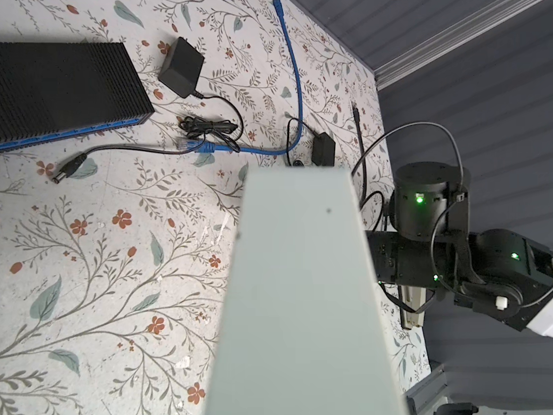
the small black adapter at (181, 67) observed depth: 36.6 cm
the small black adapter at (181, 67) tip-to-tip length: 5.4 cm
